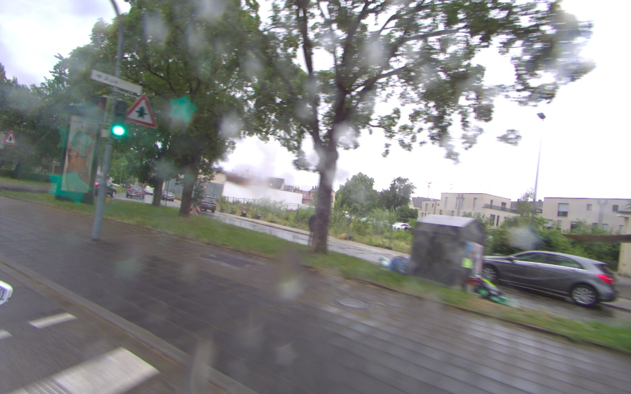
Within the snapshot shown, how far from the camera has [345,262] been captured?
8.27m

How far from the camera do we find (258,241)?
11.0m

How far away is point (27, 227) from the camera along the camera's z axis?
8237 mm

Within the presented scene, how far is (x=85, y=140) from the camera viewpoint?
15.3 metres

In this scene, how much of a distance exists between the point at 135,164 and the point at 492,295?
2299 cm

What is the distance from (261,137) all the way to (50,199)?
10.6 meters

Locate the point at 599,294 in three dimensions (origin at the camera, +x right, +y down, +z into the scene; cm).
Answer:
(826, 249, 947)

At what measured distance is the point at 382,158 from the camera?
537 inches

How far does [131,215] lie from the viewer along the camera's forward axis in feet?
43.3

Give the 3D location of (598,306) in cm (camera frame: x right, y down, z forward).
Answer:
(894, 307, 1030)

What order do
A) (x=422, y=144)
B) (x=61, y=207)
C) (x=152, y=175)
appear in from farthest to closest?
1. (x=152, y=175)
2. (x=61, y=207)
3. (x=422, y=144)

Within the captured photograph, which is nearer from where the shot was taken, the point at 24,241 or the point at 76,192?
the point at 24,241

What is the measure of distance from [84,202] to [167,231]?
8488mm

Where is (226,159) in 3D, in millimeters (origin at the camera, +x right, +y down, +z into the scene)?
(-3977, -1988, 14289)

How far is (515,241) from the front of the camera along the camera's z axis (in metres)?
14.9

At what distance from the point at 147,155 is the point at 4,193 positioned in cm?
807

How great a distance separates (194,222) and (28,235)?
7.06 metres

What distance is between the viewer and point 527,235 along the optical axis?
47.8ft

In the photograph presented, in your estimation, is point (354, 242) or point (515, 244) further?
point (354, 242)

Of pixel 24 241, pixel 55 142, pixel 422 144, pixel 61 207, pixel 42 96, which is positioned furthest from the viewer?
pixel 55 142

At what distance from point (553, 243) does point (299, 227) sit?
17.9m

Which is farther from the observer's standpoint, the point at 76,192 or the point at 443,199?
the point at 443,199

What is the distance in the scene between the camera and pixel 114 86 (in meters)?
7.46
